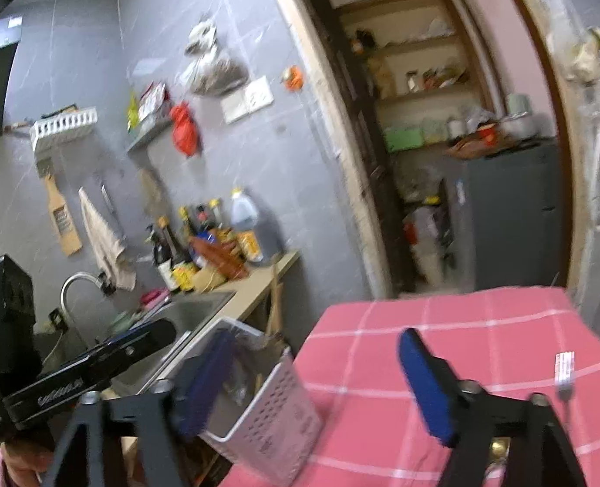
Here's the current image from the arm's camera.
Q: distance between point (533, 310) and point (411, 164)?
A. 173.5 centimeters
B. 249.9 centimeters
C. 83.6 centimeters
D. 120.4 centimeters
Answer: A
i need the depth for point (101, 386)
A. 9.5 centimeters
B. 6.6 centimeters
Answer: A
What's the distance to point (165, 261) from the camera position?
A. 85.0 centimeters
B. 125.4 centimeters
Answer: A
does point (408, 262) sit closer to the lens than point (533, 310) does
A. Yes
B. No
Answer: B
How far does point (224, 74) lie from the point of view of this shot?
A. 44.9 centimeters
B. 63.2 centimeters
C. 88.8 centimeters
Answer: B
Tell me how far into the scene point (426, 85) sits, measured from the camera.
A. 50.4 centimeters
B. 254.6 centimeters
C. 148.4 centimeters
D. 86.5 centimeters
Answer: C
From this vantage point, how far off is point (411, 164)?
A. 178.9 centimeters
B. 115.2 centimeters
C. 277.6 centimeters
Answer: A
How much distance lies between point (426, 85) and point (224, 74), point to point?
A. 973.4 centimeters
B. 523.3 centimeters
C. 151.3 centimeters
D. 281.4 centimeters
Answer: C
